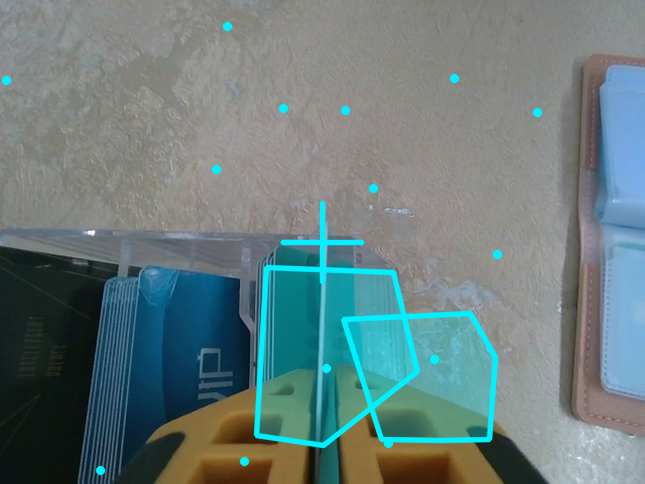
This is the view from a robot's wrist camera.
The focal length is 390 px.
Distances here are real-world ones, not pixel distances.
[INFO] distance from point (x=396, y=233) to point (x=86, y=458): 12.7 centimeters
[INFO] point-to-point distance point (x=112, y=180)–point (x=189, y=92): 5.6 centimeters
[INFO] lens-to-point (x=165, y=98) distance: 19.1 centimeters
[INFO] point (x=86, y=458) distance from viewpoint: 9.1 centimeters
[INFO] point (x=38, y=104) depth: 19.4 centimeters
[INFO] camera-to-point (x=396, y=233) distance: 16.6 centimeters
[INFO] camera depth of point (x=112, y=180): 18.0 centimeters
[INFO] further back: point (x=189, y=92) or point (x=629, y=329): Point (x=189, y=92)
